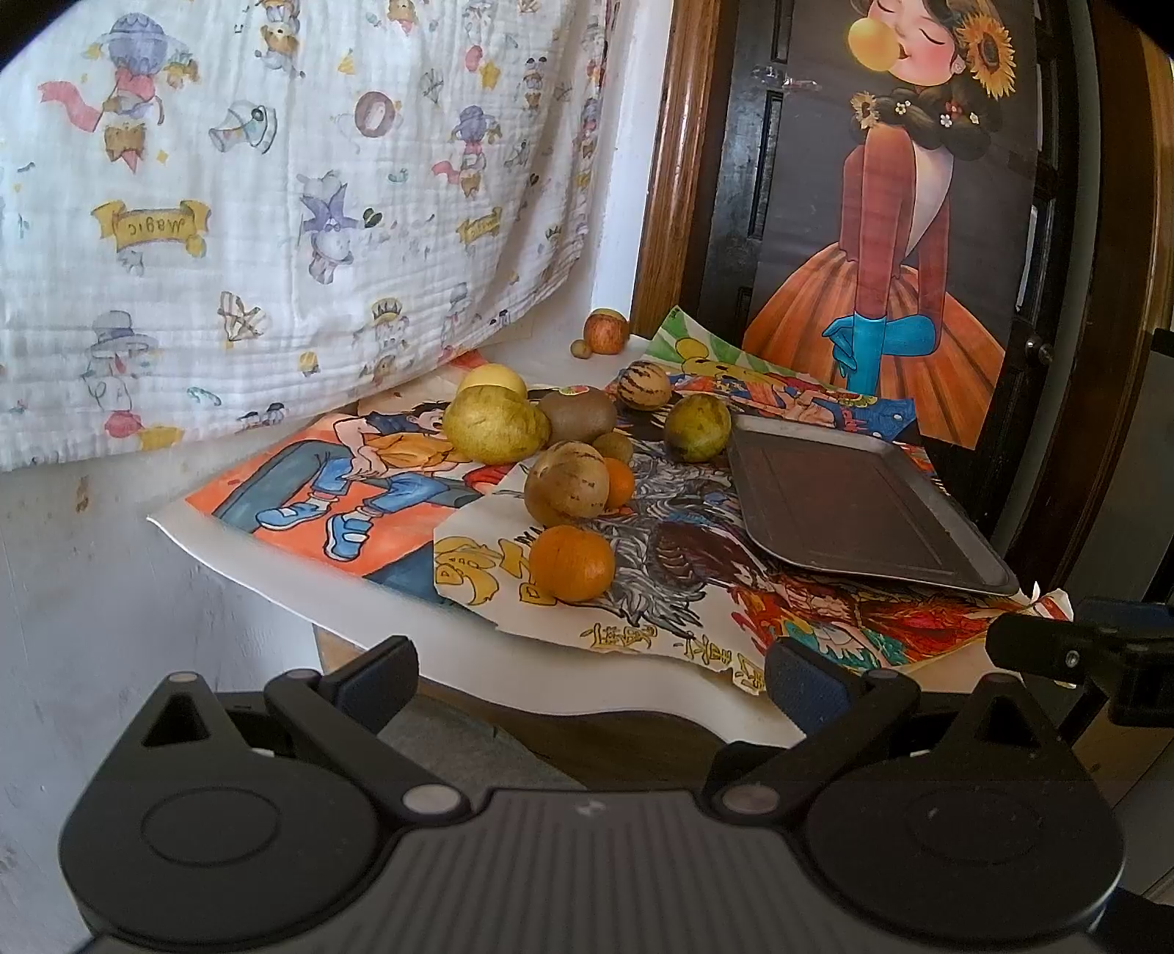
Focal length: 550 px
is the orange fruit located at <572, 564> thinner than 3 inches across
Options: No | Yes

Yes

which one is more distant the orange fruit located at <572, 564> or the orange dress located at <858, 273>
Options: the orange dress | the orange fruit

the orange dress

